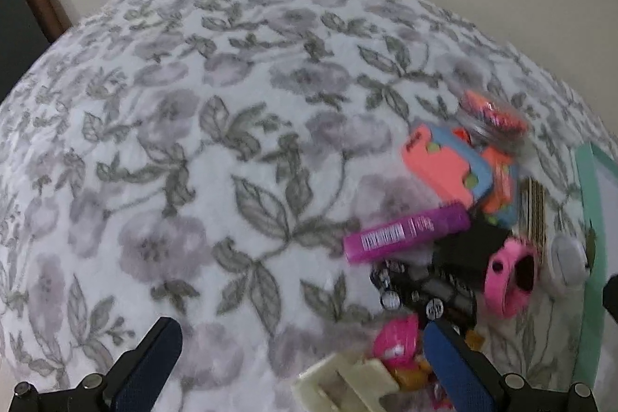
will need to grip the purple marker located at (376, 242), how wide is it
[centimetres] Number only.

1.8

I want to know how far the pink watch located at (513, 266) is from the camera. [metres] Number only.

0.133

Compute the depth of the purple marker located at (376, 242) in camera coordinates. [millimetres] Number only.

169

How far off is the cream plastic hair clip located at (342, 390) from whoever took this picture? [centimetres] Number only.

15.6

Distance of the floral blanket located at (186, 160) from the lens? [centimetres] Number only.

20.4

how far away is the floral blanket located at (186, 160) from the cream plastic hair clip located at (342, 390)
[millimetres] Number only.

196

